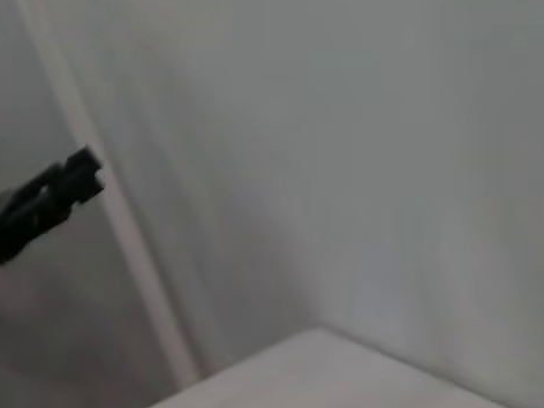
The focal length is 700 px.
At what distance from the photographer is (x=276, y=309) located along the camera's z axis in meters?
0.948

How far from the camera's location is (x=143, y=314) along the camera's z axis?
144.9 centimetres

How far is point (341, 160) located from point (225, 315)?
1.724ft

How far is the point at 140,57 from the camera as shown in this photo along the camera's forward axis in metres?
1.009

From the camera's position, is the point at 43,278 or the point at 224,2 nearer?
the point at 224,2

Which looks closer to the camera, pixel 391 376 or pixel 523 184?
pixel 523 184

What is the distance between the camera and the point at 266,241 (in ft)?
2.937

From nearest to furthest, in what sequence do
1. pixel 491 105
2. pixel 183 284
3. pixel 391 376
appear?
pixel 491 105 < pixel 391 376 < pixel 183 284

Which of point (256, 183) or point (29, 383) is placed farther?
point (29, 383)

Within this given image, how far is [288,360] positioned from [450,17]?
485 mm

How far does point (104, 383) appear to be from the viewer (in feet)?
4.698

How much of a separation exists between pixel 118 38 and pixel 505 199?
72.2cm

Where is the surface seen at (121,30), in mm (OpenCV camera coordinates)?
(-218, -253, 1028)

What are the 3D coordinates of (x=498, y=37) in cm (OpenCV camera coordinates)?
(14.3, -10.5, 43.1)

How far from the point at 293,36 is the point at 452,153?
0.211m

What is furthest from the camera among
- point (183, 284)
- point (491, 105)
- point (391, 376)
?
point (183, 284)

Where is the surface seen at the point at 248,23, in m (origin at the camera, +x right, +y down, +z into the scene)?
(-0.024, -0.187, 0.719)

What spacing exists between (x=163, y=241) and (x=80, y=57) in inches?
13.78

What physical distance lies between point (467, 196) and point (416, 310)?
0.165 meters

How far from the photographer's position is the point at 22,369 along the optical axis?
137.0cm

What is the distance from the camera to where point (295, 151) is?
744mm

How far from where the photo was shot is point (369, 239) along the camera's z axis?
0.681 meters

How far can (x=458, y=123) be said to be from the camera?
504mm
